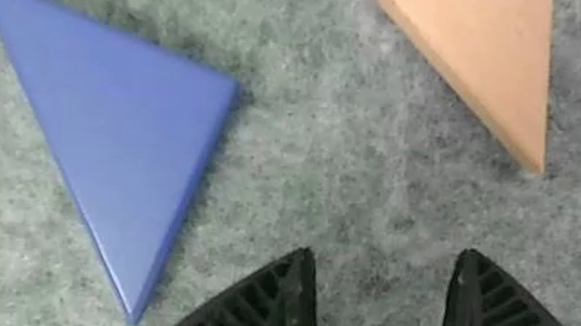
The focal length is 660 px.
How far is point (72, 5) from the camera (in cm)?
12.2
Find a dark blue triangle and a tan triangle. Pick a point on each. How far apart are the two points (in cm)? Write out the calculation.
Dark blue triangle: pixel (111, 116), depth ≈ 11.5 cm
Tan triangle: pixel (487, 58), depth ≈ 12.2 cm
Difference across the image ≈ 6.7 cm
Depth difference = 12.2 - 11.5 = 0.7 cm
Total distance = √(difference across the image² + depth difference²) = √(6.7² + 0.7²) = 6.7 cm
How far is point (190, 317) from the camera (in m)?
0.102
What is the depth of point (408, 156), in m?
0.130
